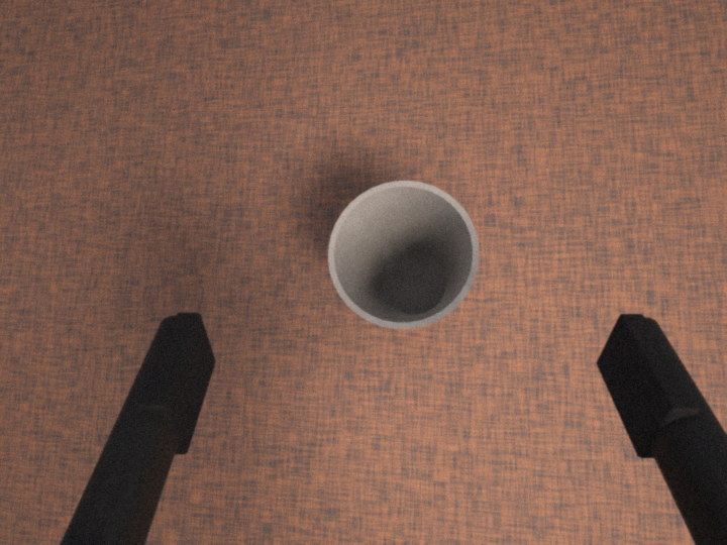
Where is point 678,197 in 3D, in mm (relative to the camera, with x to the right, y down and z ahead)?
(206, -49, 313)

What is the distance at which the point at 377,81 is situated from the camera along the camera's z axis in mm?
359

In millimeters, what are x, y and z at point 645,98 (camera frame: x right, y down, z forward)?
(192, -119, 326)

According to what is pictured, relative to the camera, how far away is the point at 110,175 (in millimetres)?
383

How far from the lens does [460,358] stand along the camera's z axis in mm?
319

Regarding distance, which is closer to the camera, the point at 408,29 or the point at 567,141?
the point at 567,141

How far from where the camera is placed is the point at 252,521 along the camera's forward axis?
1.062 ft

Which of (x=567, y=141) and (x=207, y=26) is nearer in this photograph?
(x=567, y=141)

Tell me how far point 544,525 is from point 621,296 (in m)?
0.152

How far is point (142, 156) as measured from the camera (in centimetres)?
38.1

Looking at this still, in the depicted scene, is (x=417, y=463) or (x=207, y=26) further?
(x=207, y=26)

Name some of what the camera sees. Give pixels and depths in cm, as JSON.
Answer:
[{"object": "cup", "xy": [403, 254], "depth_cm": 33.2}]

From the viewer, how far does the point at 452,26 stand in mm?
356

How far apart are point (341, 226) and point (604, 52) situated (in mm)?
245

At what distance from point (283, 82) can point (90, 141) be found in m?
0.167

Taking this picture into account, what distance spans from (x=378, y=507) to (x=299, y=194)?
0.223m

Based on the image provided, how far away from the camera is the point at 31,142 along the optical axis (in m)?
0.400

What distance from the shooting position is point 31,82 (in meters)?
0.409
